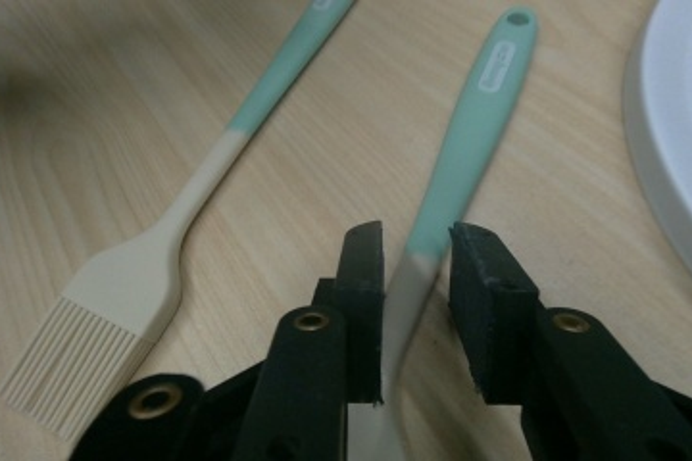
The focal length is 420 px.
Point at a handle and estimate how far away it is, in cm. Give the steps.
Position in the image: (494, 83)
Edges: (450, 124), (497, 142)
Apparent size = √((497 − 450)² + (142 − 124)²) = 50 px
Real size ≈ 1.6 cm
Depth = focal length × real size ÷ apparent size = 420 × 1.6 ÷ 50 = 13.4 cm
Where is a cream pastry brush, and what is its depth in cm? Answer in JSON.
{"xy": [106, 321], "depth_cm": 11.3}
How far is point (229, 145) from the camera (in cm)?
13.7
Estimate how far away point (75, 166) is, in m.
0.147
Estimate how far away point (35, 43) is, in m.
0.179
